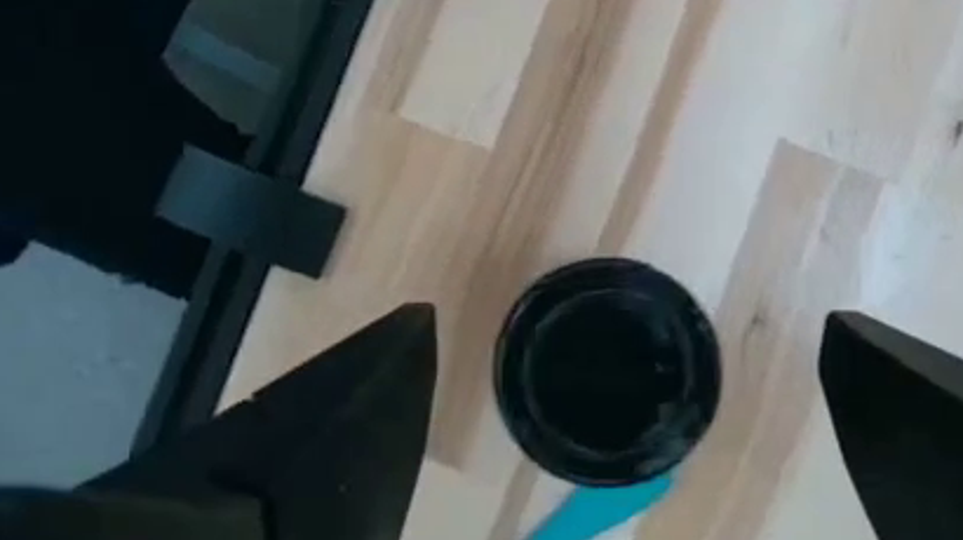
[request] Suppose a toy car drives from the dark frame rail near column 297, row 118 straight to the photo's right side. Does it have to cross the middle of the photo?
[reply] yes
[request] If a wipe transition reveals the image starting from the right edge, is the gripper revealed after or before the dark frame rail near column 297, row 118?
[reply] before
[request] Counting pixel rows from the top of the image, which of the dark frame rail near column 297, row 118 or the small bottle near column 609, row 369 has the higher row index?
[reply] the small bottle
